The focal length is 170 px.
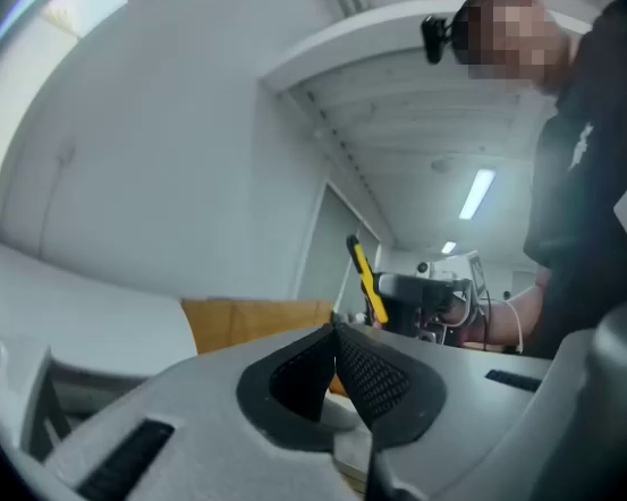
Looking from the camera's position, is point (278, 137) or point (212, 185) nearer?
point (212, 185)

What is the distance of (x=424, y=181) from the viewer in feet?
6.153

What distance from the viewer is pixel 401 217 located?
9.534ft

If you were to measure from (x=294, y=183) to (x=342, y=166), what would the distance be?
0.797m

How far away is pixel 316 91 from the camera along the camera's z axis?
3.899 ft

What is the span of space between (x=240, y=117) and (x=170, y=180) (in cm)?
71.4

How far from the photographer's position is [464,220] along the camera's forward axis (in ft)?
7.185

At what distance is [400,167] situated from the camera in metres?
1.819

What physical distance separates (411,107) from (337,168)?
3.801 ft

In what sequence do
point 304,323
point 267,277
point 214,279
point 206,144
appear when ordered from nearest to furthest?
point 206,144 → point 214,279 → point 267,277 → point 304,323

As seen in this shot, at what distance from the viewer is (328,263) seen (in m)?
2.665

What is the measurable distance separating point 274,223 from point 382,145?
4.773ft

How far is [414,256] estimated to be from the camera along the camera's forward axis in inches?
154.15

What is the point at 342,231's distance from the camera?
277.9cm

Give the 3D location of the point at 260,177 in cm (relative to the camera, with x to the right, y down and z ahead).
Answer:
(-45.7, -61.3, 134.5)

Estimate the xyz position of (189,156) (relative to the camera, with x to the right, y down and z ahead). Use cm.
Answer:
(-83.1, -60.2, 91.2)

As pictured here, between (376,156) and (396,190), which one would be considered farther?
(396,190)
